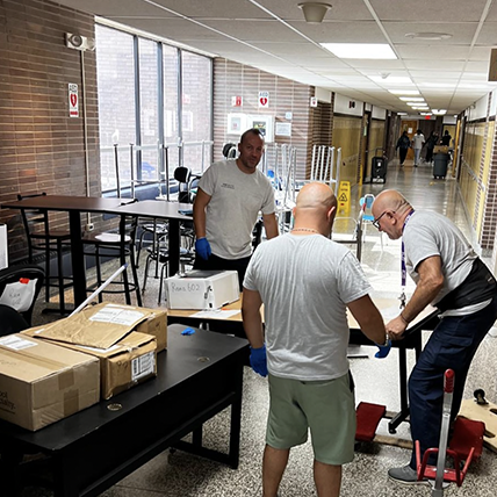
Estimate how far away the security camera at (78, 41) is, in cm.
737.3
